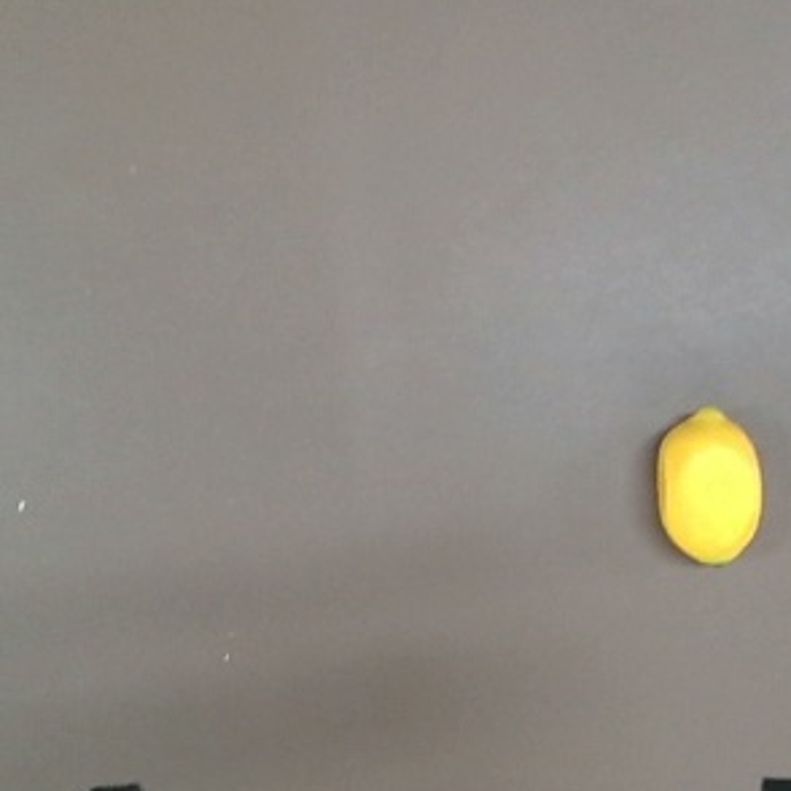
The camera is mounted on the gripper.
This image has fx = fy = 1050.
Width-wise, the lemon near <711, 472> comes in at 2.3 in.
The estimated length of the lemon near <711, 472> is 3.6 in.
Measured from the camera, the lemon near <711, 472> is 23.4 in away.
